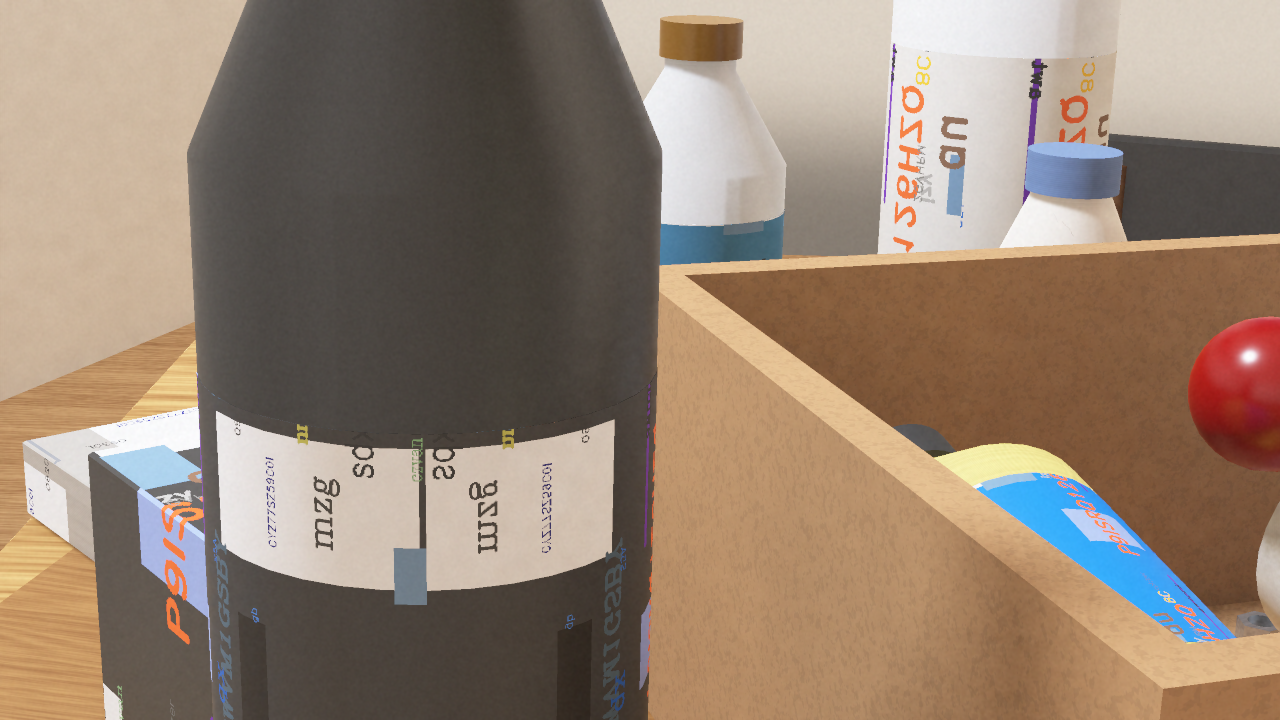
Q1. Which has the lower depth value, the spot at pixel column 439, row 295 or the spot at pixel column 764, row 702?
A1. the spot at pixel column 439, row 295

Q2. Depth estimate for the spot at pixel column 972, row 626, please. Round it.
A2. 12 in

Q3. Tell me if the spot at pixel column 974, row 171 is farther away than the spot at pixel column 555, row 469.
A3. yes

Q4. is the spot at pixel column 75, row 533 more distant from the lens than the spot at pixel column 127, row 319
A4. no

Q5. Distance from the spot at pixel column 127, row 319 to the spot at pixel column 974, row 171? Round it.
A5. 141 in

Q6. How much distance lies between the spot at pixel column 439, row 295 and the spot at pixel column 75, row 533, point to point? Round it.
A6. 15 in

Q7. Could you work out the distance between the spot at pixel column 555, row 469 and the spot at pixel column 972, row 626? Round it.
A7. 3 in

